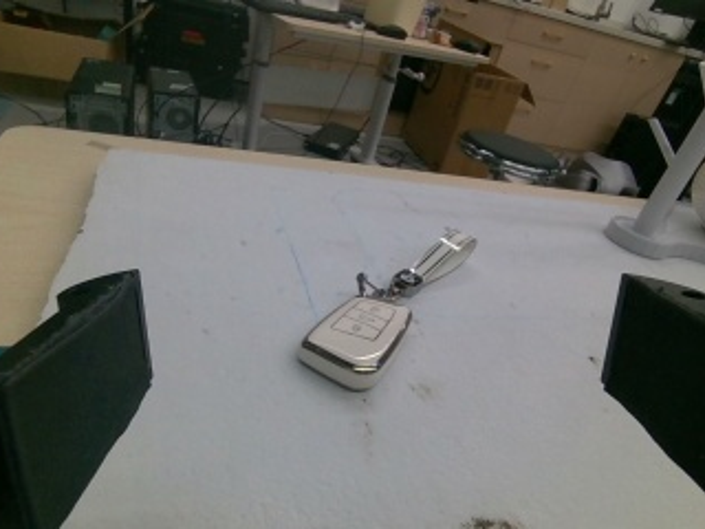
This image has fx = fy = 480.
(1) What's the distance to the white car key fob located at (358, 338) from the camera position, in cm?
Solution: 23.7cm
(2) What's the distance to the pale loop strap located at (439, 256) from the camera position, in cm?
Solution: 33.5cm
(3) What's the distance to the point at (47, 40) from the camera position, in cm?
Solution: 202.5cm
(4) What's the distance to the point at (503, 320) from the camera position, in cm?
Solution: 31.3cm
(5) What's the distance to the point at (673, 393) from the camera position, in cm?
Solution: 7.9cm
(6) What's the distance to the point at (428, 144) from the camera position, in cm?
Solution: 260.7cm
